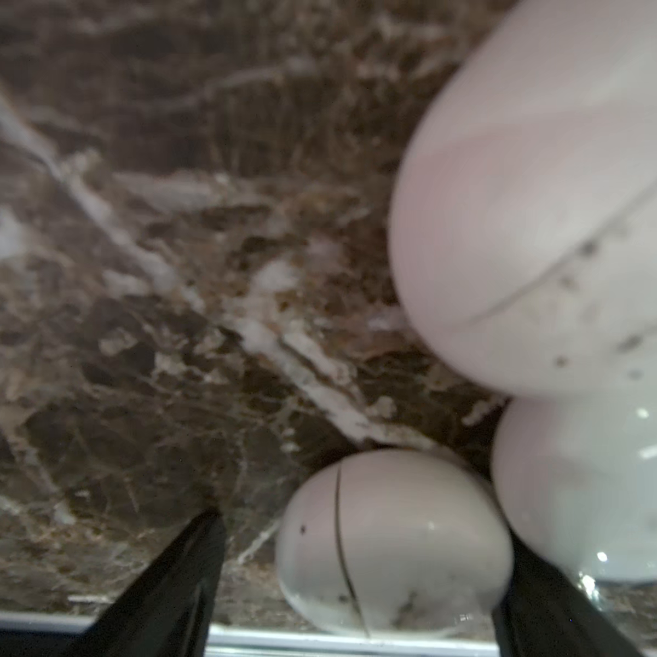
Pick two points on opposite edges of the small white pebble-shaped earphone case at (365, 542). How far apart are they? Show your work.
True size ≈ 4.5 cm
Edge pixels: (277, 539), (511, 547)
Size in the image = √((511 - 277)² + (547 - 539)²) = 234 px
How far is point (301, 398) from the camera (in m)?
0.071
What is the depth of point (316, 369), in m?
0.067
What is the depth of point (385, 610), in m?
0.071
